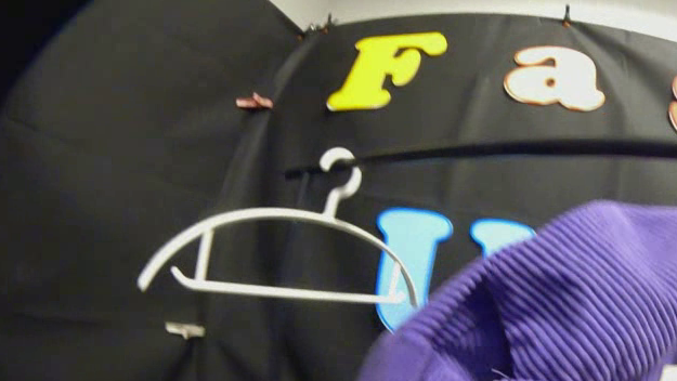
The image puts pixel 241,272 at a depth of 88.3 cm.
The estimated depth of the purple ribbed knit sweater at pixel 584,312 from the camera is 9.3 cm.
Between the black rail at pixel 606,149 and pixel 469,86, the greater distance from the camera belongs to pixel 469,86.
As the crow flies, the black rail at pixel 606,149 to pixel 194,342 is 97.7 cm.
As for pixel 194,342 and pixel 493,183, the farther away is pixel 194,342.
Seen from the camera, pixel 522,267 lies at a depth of 11.9 cm.
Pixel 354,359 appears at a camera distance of 67.1 cm.
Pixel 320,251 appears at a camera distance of 82.5 cm.
